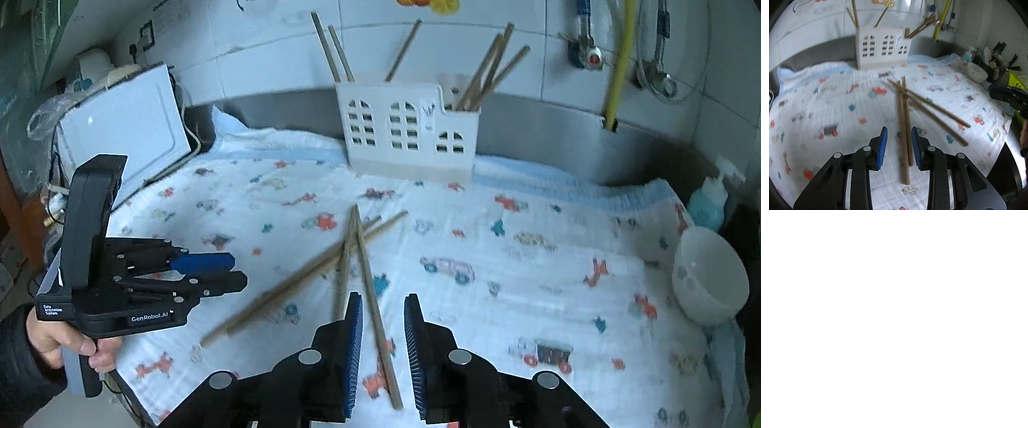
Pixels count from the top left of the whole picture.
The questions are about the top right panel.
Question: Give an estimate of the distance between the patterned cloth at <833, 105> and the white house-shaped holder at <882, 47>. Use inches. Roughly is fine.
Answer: 9 inches

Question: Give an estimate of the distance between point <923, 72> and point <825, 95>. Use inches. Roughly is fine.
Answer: 12 inches

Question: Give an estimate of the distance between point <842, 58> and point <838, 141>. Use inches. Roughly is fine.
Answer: 13 inches

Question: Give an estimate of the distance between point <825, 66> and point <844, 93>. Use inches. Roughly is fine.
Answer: 7 inches

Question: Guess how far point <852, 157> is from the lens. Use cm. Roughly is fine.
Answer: 7 centimetres

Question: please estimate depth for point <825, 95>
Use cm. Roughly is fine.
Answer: 20 centimetres

